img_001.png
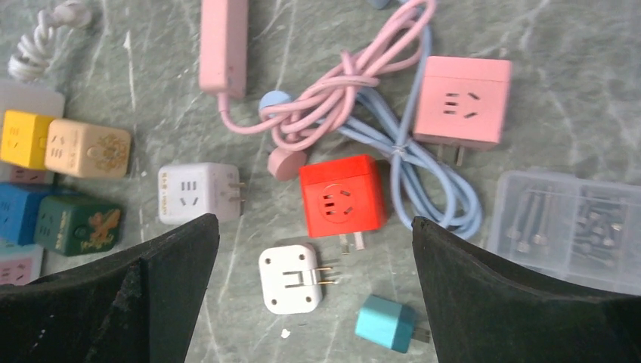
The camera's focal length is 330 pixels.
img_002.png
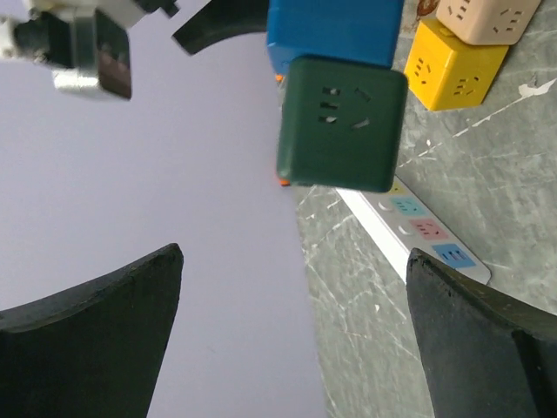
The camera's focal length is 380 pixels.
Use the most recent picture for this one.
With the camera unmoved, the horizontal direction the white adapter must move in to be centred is left.
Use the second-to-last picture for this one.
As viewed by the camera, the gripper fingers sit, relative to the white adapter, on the right.
